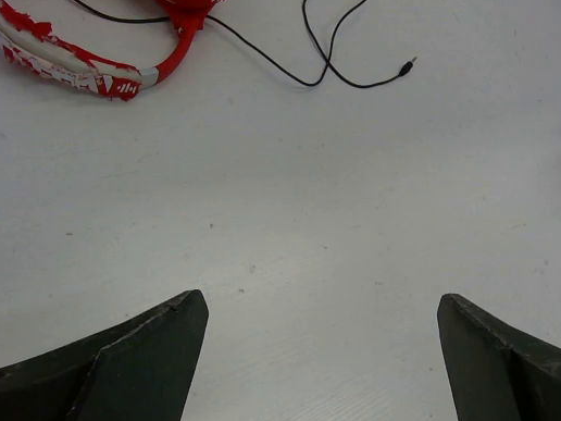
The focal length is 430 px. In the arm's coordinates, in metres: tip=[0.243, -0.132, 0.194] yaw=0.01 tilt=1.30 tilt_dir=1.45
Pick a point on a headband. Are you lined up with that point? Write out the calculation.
Headband: pixel (72, 67)
Going straight down, the gripper lands at: (222, 365)
Offset right in the picture ≈ -0.129 m
Offset up in the picture ≈ 0.186 m
Picture right, in the arm's axes = (cos(yaw), sin(yaw)) = (cos(0.01), sin(0.01)) = (1.000, 0.010)
Picture up, in the arm's axes = (-sin(yaw), cos(yaw)) = (-0.010, 1.000)
Move = offset right * picture right + offset up * picture up = -0.129 * (1.000, 0.010) + 0.186 * (-0.010, 1.000) = (-0.131, 0.185) m
New position = tip + move = (0.243, -0.132) + (-0.131, 0.185) = (0.112, 0.053) m
Distance to move = sqrt((-0.131)^2 + 0.185^2) = 0.227 m
Lined up (within 0.02 m)? 0.227 >= 0.02, so no
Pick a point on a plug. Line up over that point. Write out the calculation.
Plug: pixel (407, 65)
Going straight down, the gripper lands at: (222, 365)
Offset right in the picture ≈ 0.162 m
Offset up in the picture ≈ 0.330 m
Picture right, in the arm's axes = (cos(yaw), sin(yaw)) = (cos(0.01), sin(0.01)) = (1.000, 0.010)
Picture up, in the arm's axes = (-sin(yaw), cos(yaw)) = (-0.010, 1.000)
Move = offset right * picture right + offset up * picture up = 0.162 * (1.000, 0.010) + 0.330 * (-0.010, 1.000) = (0.159, 0.332) m
New position = tip + move = (0.243, -0.132) + (0.159, 0.332) = (0.402, 0.200) m
Distance to move = sqrt(0.159^2 + 0.332^2) = 0.368 m
Lined up before the move (within 0.02 m)? 0.368 >= 0.02, so no
